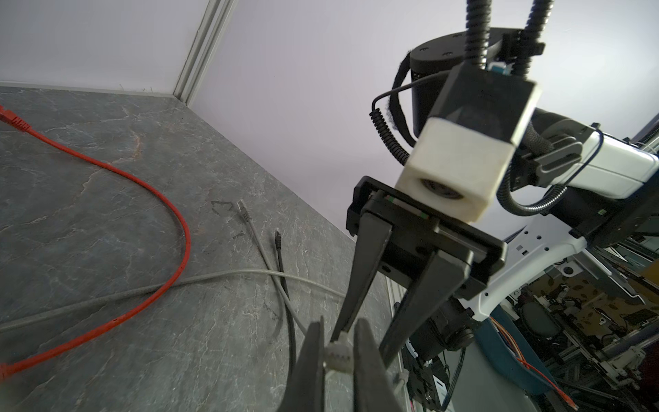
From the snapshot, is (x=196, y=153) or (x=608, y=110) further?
(x=608, y=110)

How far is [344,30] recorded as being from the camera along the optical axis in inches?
22.72

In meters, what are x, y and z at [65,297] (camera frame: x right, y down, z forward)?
(-0.235, 0.077, 0.203)

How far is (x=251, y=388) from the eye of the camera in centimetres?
24.5

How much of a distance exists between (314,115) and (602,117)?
29.17 inches

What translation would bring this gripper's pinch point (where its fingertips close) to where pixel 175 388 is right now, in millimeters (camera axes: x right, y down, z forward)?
(-140, 104, 112)

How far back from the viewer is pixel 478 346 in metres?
0.69

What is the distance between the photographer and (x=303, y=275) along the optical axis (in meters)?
0.42

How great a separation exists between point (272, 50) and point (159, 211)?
48.3 cm

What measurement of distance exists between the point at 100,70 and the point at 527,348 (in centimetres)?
133.5

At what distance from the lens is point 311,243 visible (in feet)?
1.69

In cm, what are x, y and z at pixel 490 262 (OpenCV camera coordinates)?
(9.8, 3.5, 14.5)

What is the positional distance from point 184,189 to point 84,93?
9.13 inches

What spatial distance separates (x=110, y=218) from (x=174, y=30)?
46.6 cm

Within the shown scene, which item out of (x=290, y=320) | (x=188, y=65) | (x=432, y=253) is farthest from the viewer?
(x=188, y=65)

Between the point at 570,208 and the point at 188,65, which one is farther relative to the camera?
the point at 188,65

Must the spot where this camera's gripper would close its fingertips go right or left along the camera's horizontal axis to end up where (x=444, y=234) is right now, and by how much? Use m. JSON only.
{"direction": "right", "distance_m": 0.070}

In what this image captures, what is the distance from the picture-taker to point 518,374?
0.63m

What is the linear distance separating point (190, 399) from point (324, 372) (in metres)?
0.22

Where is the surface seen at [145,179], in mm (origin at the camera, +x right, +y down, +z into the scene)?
(-283, -33, 349)

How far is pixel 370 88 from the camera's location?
61.6cm

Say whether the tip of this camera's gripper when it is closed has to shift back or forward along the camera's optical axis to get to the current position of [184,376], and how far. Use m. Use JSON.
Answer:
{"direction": "forward", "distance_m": 0.122}

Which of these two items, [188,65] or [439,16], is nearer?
[439,16]

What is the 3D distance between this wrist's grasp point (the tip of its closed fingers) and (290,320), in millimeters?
270

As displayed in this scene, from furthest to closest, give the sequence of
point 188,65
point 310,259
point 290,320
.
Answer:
point 188,65, point 310,259, point 290,320

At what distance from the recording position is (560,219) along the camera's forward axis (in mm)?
359

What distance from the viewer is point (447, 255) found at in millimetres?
134
